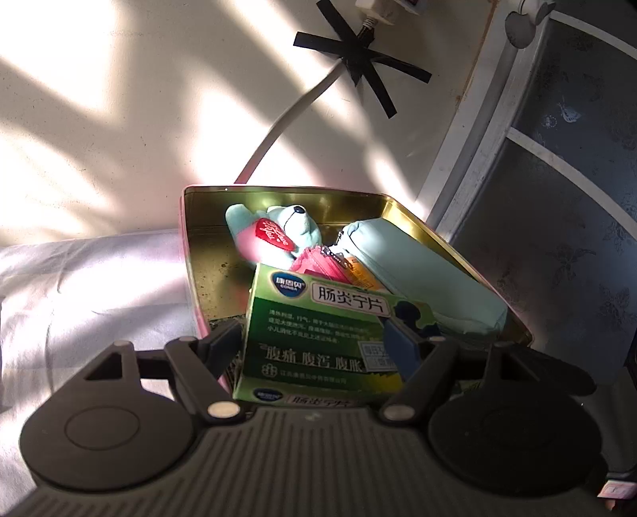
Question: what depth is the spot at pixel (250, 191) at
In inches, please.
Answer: Around 13.4 in.

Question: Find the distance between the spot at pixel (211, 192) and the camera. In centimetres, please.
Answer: Around 31.7 cm.

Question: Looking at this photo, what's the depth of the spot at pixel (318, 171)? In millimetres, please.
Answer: Around 409 mm.

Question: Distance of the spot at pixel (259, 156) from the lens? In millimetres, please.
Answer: Around 350 mm.

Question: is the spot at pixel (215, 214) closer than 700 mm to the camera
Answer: Yes.

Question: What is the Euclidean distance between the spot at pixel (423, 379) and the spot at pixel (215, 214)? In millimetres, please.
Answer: Around 315 mm.

